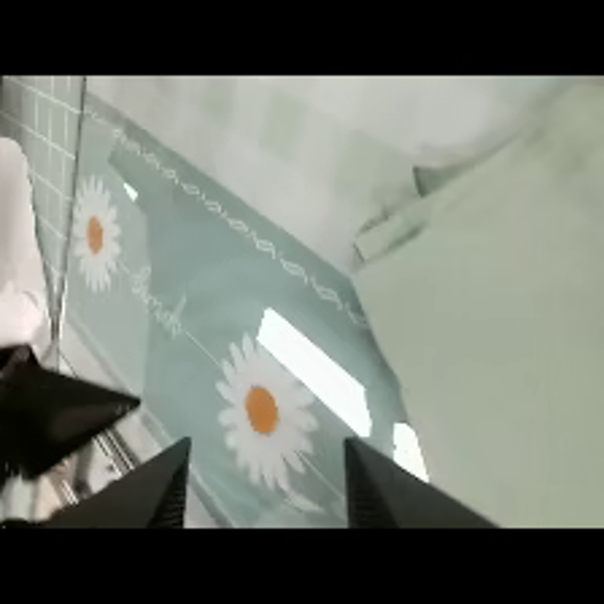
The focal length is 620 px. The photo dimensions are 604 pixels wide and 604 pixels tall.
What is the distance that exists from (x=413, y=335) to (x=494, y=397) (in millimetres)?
54

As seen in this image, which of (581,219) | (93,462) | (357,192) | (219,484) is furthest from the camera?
(93,462)

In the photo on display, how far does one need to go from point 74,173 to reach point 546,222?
54.7 cm

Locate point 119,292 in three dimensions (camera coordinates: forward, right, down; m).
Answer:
(0.640, -0.147, -0.045)

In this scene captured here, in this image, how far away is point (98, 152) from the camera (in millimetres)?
628

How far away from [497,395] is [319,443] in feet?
0.48

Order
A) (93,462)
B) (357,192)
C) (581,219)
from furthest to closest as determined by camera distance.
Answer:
(93,462) > (357,192) > (581,219)

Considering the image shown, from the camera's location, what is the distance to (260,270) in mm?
444

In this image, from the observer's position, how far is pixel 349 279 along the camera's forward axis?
1.234 ft

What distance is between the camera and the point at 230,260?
47.2cm

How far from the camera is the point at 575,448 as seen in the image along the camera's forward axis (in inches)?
10.98

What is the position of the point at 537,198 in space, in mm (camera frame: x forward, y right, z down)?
(273, 121, -61)

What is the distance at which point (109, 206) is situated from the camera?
2.060 ft

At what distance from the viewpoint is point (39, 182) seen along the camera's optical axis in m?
0.78

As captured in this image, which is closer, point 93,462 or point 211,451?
point 211,451

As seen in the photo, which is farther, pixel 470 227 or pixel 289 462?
pixel 289 462

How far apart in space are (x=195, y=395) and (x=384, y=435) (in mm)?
219

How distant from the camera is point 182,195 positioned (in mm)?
514

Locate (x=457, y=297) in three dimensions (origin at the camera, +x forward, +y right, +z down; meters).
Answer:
(0.313, 0.098, -0.019)

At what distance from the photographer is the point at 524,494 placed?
11.85 inches

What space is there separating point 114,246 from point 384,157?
36.4 centimetres

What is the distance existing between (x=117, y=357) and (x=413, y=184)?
430mm
